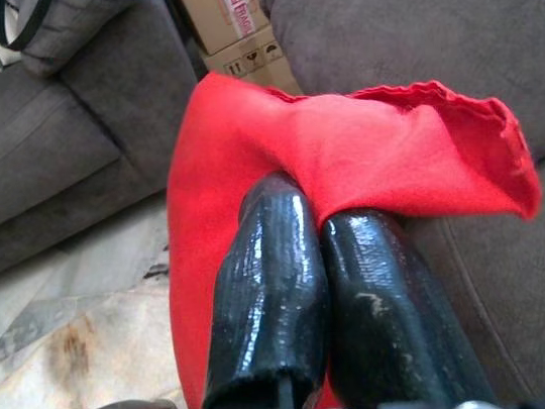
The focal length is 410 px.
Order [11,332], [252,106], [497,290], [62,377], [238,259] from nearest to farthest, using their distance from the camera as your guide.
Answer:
[238,259] < [252,106] < [497,290] < [62,377] < [11,332]

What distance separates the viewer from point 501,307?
233 millimetres

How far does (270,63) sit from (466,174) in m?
1.029

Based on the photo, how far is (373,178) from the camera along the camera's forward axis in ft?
0.226

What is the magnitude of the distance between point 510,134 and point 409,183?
0.020 metres

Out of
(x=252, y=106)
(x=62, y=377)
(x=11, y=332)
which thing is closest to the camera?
(x=252, y=106)

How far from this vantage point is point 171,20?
2.539 feet

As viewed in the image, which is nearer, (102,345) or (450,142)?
(450,142)

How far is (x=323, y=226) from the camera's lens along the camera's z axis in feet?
0.215

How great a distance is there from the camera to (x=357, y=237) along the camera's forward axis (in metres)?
0.061

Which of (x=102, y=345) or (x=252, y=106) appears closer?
(x=252, y=106)

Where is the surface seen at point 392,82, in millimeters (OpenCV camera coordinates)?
(71, -73, 243)

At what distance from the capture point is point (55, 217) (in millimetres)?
923

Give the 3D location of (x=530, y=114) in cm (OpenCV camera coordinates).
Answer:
(15.2, -5.3, 24.3)

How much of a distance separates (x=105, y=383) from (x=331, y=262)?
2.833 ft

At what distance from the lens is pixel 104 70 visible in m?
0.758

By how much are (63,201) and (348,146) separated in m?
0.958

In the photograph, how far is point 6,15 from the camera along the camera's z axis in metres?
0.767

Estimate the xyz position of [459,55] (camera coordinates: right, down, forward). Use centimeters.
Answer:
(10.8, -8.6, 23.5)

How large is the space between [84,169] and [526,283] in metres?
0.829

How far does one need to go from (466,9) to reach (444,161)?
0.208 meters

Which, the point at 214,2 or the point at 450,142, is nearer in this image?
the point at 450,142

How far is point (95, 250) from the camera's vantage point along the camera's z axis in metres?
1.032
